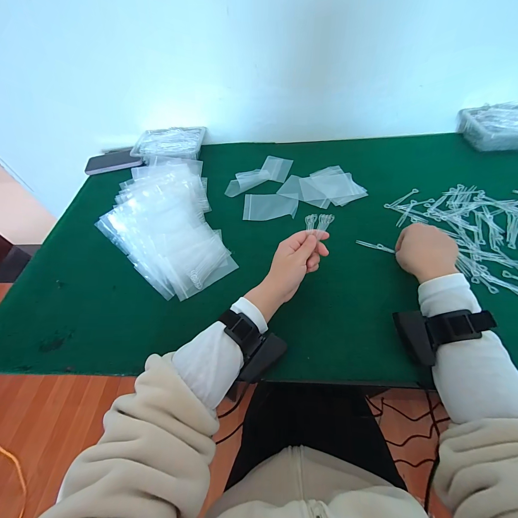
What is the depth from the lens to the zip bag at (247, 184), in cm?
58.9
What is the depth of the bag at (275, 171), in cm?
62.5
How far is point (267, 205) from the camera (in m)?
0.54
